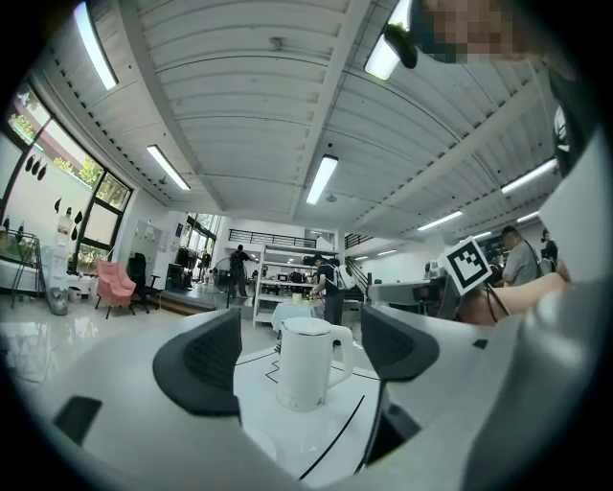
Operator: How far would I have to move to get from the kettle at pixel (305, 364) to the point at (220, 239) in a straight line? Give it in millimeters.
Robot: About 4924 millimeters.
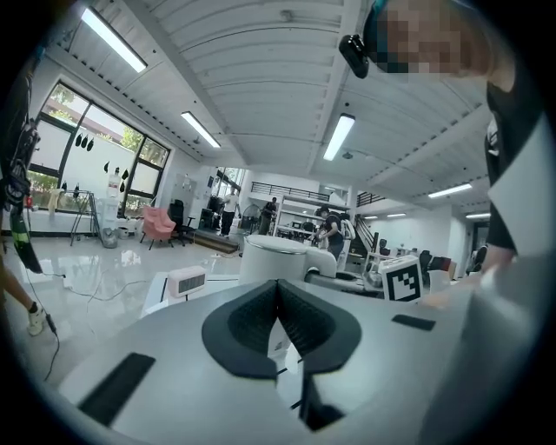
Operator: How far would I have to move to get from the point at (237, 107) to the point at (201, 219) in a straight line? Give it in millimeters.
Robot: About 3753 millimeters.
